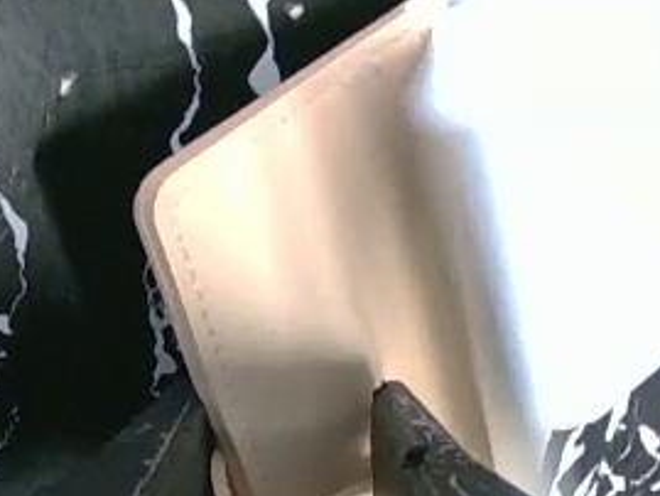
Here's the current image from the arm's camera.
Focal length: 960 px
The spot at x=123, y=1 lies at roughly 0.130 meters from the camera.
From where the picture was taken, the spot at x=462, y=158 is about 0.163 meters away.
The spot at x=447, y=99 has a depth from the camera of 0.159 meters.
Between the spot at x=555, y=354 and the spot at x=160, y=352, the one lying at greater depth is the spot at x=555, y=354.
